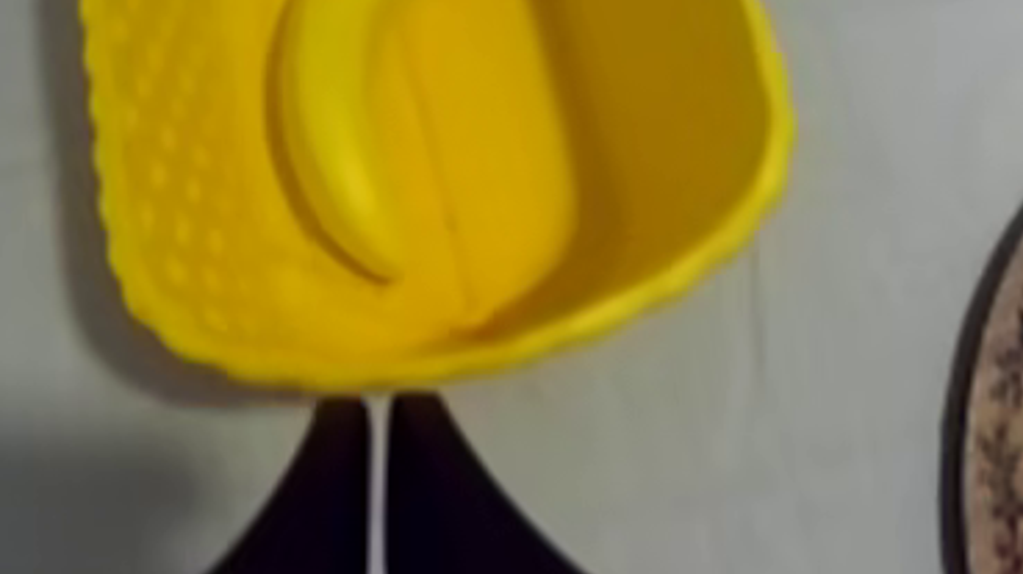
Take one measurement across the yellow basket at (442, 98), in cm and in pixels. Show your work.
Real size ~ 19.0 cm
Edge pixels: (87, 65), (755, 0)
Size in pixels = sqrt((755 - 87)**2 + (65 - 0)**2) = 671 px
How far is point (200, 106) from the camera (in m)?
0.373
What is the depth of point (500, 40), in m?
0.403
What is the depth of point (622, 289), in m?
0.275
